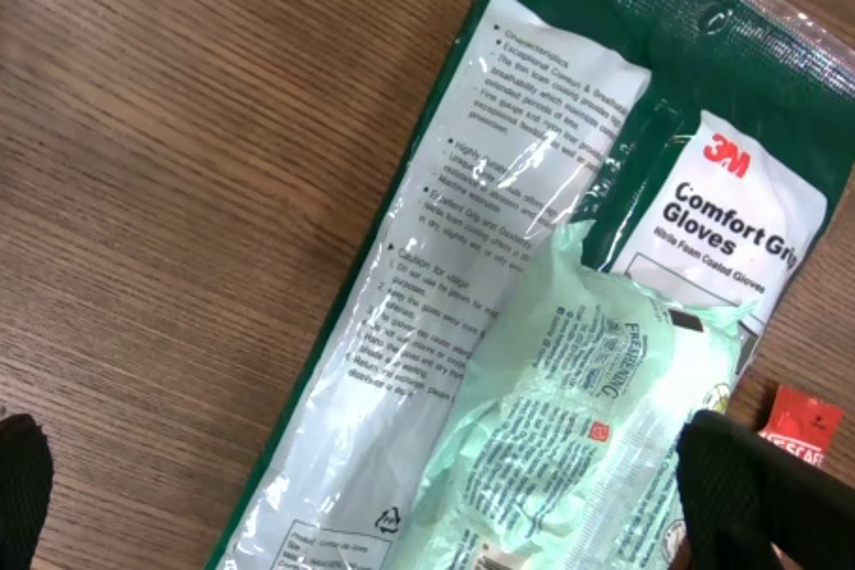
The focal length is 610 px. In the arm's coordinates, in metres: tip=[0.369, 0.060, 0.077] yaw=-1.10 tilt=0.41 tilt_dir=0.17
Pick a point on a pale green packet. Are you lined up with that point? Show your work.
Pale green packet: at (598, 364)
Going straight down, the gripper lands at: (328, 327)
Gap right in the image ≈ 0.064 m
Gap up in the image ≈ -0.001 m
Image right, in the arm's axes = (cos(yaw), sin(yaw)) = (cos(-1.10), sin(-1.10)) = (0.454, -0.891)
Image up, in the arm's axes = (-sin(yaw), cos(yaw)) = (0.891, 0.454)
Move = gap right × image right + gap up × image up = 0.064 × (0.454, -0.891) + (-0.001) × (0.891, 0.454) = (0.028, -0.057) m
New position = tip + move = (0.369, 0.060) + (0.028, -0.057) = (0.397, 0.003) m
Distance to move = √(0.028² + (-0.057)²) = 0.064 m
Lined up (within 0.02 m)? 0.064 ≥ 0.02, so no
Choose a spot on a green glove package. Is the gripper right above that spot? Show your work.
Green glove package: at (652, 108)
Going straight down, the gripper lands at: (328, 327)
Gap right in the image ≈ 0.095 m
Gap up in the image ≈ 0.066 m
Image right, in the arm's axes = (cos(yaw), sin(yaw)) = (cos(-1.10), sin(-1.10)) = (0.454, -0.891)
Image up, in the arm's axes = (-sin(yaw), cos(yaw)) = (0.891, 0.454)
Move = gap right × image right + gap up × image up = 0.095 × (0.454, -0.891) + 0.066 × (0.891, 0.454) = (0.102, -0.055) m
New position = tip + move = (0.369, 0.060) + (0.102, -0.055) = (0.471, 0.005) m
Distance to move = √(0.102² + (-0.055)²) = 0.116 m
Lined up (within 0.02 m)? 0.116 ≥ 0.02, so no
